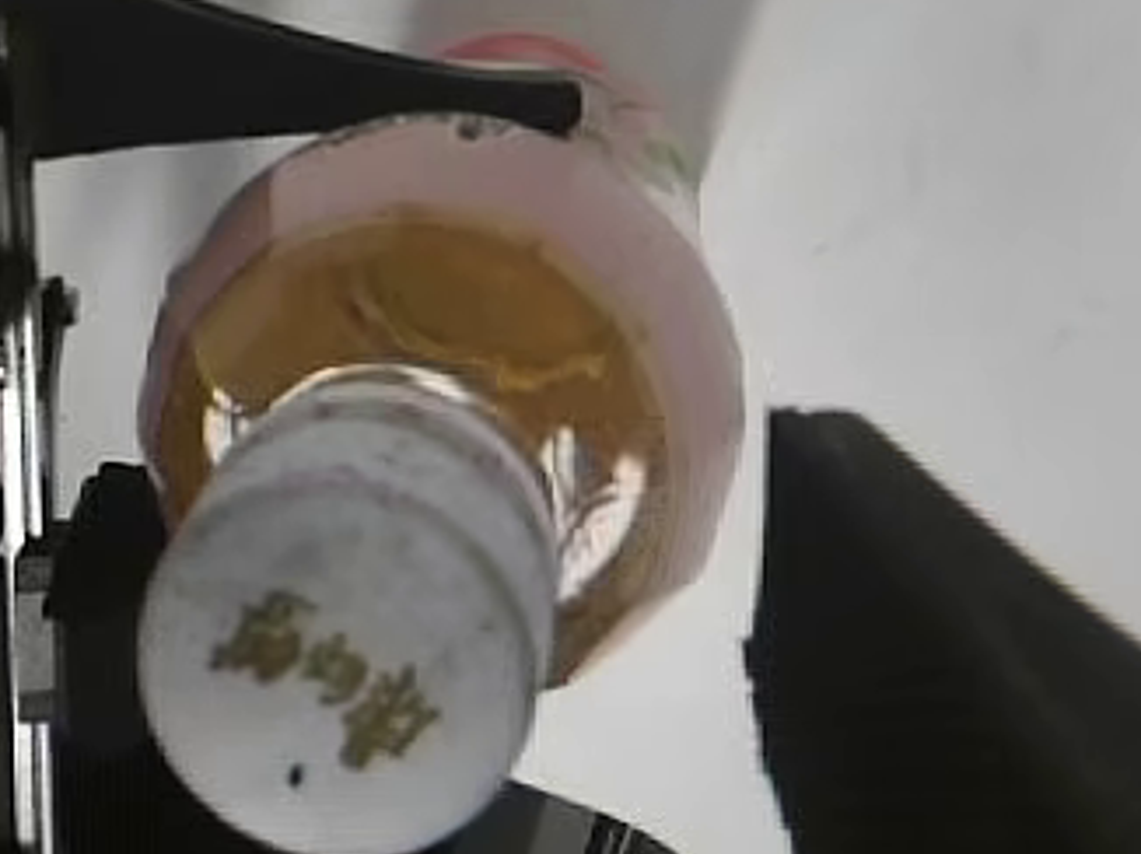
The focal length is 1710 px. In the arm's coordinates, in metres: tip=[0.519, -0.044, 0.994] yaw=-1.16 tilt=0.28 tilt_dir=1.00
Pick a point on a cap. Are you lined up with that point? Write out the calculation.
Cap: pixel (344, 614)
Going straight down, the gripper lands at: (377, 545)
Error right in the picture ≈ -0.002 m
Error up in the picture ≈ -0.002 m
Picture right, in the arm's axes = (cos(yaw), sin(yaw)) = (cos(-1.16), sin(-1.16)) = (0.399, -0.917)
Picture up, in the arm's axes = (-sin(yaw), cos(yaw)) = (0.917, 0.399)
Move = error right × picture right + error up × picture up = -0.002 × (0.399, -0.917) + (-0.002) × (0.917, 0.399) = (-0.003, 0.001) m
Goal = tip + move = (0.519, -0.044) + (-0.003, 0.001) = (0.516, -0.043) m
Length of the move = √((-0.003)² + 0.001²) = 0.003 m
Lined up (within 0.02 m)? 0.003 < 0.02, so yes
